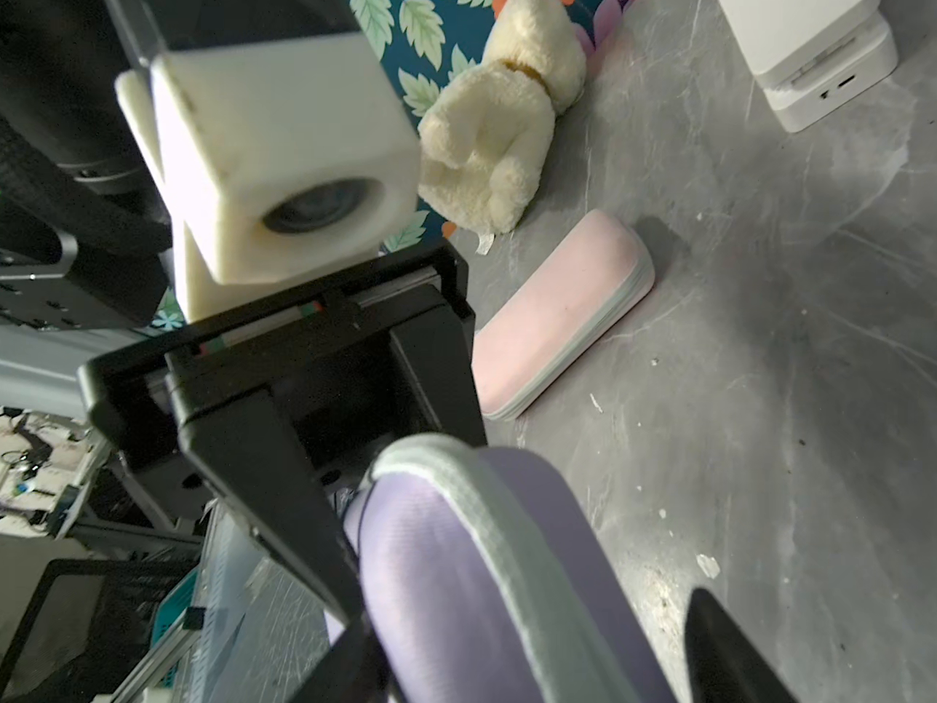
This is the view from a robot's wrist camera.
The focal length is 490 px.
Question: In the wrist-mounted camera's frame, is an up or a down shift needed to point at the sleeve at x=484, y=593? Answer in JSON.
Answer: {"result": "up"}

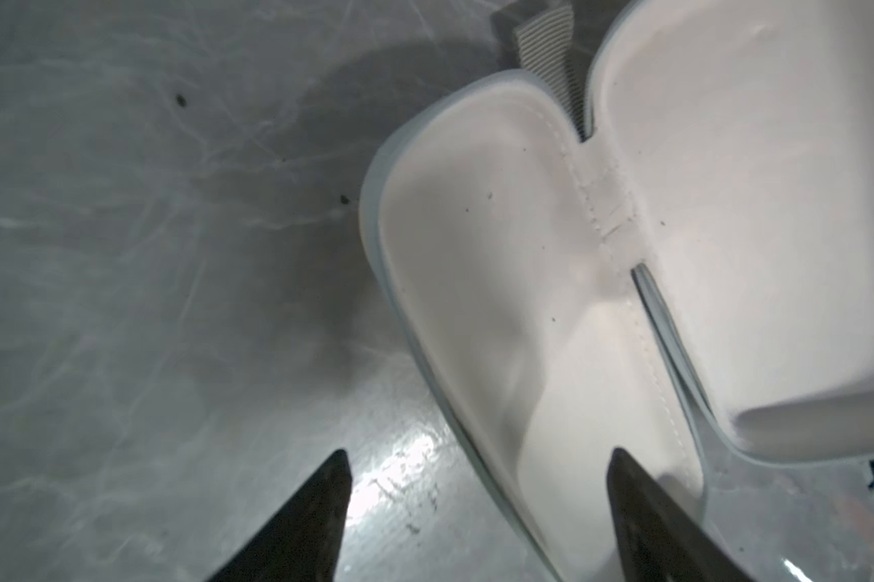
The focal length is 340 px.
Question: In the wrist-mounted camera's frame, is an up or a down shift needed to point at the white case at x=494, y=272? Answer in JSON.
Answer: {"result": "up"}

